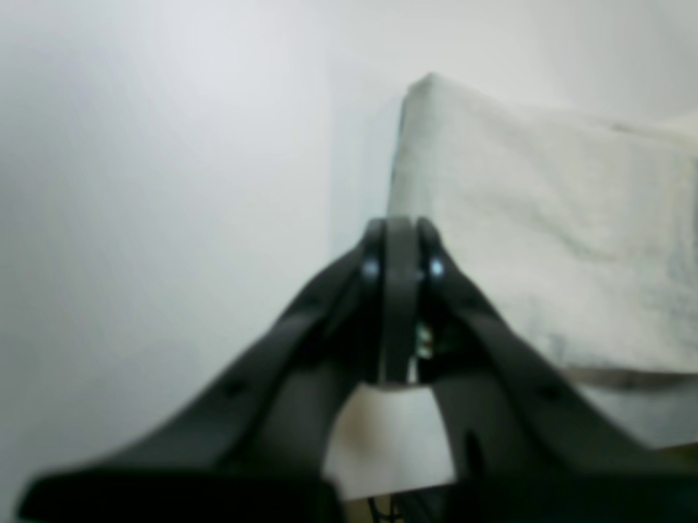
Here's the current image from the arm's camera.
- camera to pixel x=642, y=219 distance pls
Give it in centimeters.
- 20.7 centimeters or so.
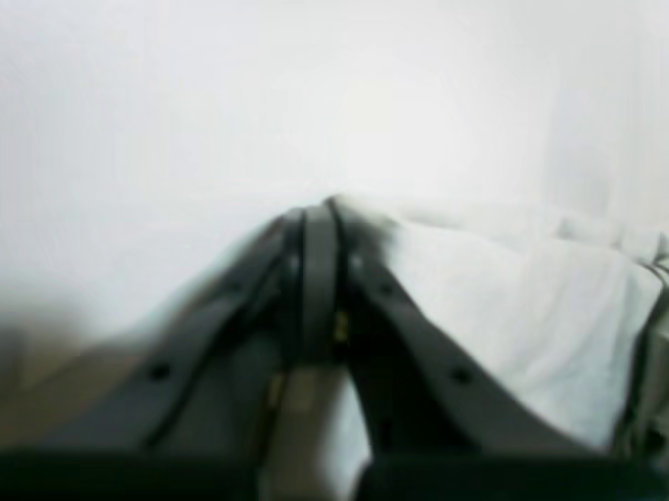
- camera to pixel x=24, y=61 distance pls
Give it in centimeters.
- 7.1 centimeters or so.
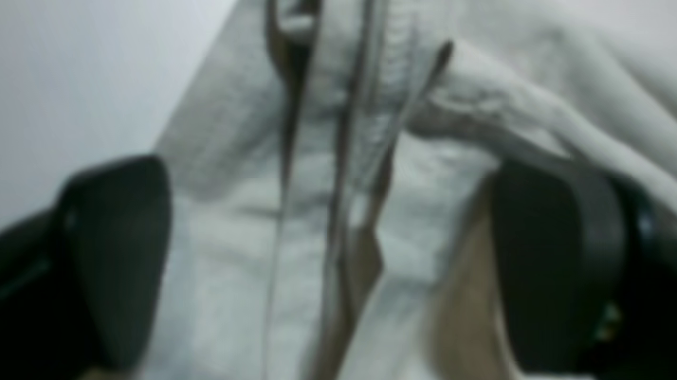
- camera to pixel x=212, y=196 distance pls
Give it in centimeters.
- 10.8 centimeters or so.
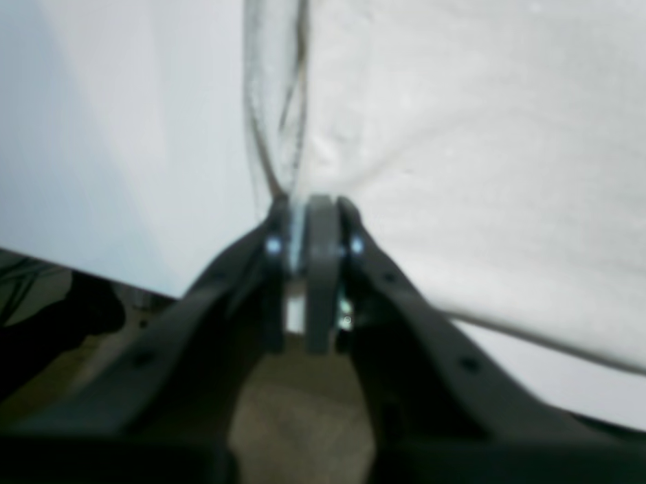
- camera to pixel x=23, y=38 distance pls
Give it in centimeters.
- 11.2 centimeters or so.
